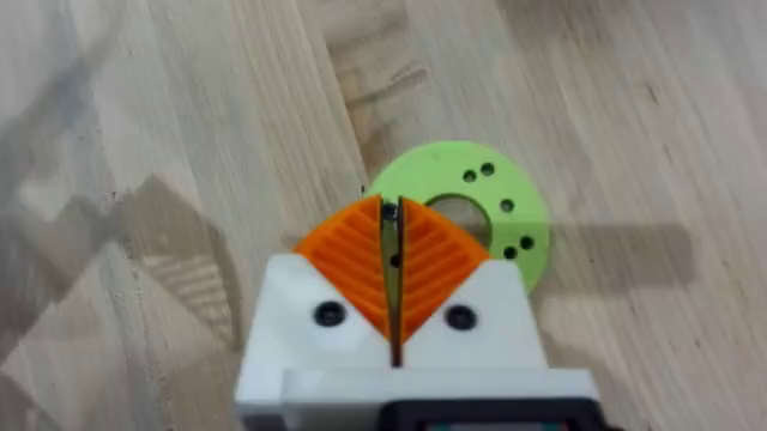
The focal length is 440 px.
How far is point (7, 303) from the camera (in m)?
0.243
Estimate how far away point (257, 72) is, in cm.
24.4
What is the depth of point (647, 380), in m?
0.203
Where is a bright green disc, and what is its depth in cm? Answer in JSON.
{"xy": [453, 168], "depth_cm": 20.3}
